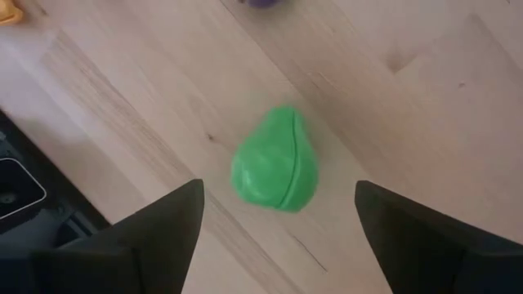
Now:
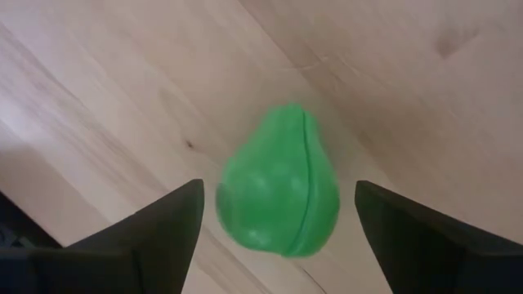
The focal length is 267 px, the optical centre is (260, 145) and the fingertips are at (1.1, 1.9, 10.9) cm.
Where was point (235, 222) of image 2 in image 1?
[244, 185]
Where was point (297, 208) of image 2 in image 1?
[285, 177]
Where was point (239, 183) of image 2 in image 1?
[247, 161]
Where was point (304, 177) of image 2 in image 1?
[292, 156]
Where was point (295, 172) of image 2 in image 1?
[285, 153]
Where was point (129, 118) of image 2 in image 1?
[166, 117]
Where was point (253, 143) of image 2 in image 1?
[257, 132]
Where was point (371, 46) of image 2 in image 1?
[342, 65]
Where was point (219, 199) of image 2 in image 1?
[231, 170]
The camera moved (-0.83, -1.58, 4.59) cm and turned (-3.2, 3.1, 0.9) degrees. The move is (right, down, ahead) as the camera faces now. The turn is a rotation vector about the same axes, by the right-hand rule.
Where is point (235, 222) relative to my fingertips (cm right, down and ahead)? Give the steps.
Same point in image 1: (244, 185)
Lens distortion: small
With the camera's turn undone = (244, 185) rotated by (3.2, -3.1, -0.9) degrees = (230, 170)
Parallax in y = 170 - 222 = -52 px
Pixels from centre = 170 - 145 = 25 px
Depth = (focal length * move down - pixels from centre * move ahead) / parallax = (267 * (-1.58) - 25 * 4.59) / (-52) = (-421.86 - 114.75) / (-52) = -536.61 / (-52) = 10.3 cm
Right of the camera = (x - centre x) * depth / focal length = (235 - 260) * 10.3 / 267 = -1.0 cm
Down from the camera = (y - centre y) * depth / focal length = (222 - 145) * 10.3 / 267 = 3.0 cm
From the fingertips = (right, down, depth) - fingertips = (-1.0, 3.0, 10.3) - (1.1, 1.9, 10.9) = (-2.1, 1.1, -0.6) cm
Would closing now pinch that exact spot? maybe
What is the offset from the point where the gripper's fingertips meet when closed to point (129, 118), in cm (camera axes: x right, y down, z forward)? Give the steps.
Same point in image 1: (166, 117)
Lens distortion: small
With the camera's turn undone = (166, 117) rotated by (3.2, -3.1, -0.9) degrees = (148, 103)
Parallax in x = 148 - 129 = 19 px
Pixels from centre = 148 - 260 = -112 px
Depth = (focal length * move right - pixels from centre * move ahead) / parallax = (267 * (-0.83) - (-112) * 4.59) / 19 = (-221.61 - (-514.08)) / 19 = 292.47 / 19 = 15.4 cm
Right of the camera = (x - centre x) * depth / focal length = (129 - 260) * 15.4 / 267 = -7.6 cm
Down from the camera = (y - centre y) * depth / focal length = (118 - 145) * 15.4 / 267 = -1.6 cm
From the fingertips = (right, down, depth) - fingertips = (-7.6, -1.6, 15.4) - (1.1, 1.9, 10.9) = (-8.7, -3.5, 4.5) cm
Would closing now pinch that exact spot? no
